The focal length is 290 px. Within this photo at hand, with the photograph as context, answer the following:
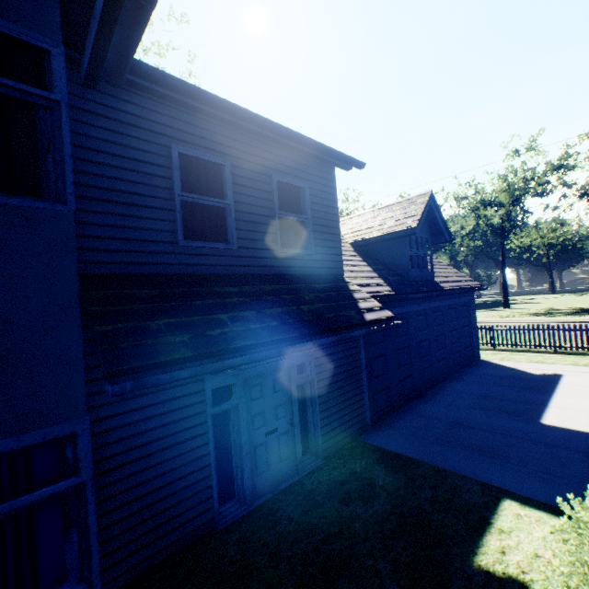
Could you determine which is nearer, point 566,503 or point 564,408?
point 566,503

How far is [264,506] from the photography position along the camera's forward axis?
16.6 feet

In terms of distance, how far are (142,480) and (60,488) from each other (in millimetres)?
1682

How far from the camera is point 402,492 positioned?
16.8 feet

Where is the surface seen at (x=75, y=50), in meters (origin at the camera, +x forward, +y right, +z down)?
(3.59, -2.66, -2.98)

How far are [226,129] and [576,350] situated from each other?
1760cm

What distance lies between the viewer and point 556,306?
37188 mm

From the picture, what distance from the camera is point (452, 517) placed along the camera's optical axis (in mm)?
4473

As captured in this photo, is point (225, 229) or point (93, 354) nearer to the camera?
point (93, 354)

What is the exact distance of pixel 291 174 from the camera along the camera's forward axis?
6363mm

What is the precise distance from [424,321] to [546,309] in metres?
34.2

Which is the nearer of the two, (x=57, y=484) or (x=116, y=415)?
(x=57, y=484)

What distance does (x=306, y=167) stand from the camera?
670 cm

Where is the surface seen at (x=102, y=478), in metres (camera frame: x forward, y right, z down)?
(3.70, -2.41, 2.31)

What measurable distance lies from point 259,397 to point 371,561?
2785 mm

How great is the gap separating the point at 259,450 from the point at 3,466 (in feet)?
11.8

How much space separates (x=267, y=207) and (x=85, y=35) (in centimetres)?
333

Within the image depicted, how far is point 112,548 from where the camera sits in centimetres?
372

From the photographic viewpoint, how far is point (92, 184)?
3.86m

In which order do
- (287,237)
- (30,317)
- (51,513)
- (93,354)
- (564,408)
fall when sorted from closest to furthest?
(30,317) → (51,513) → (93,354) → (287,237) → (564,408)

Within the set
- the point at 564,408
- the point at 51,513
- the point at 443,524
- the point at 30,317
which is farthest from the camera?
the point at 564,408

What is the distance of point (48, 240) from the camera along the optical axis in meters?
2.62

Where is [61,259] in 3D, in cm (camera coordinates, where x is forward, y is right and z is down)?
(267, -212, -32)
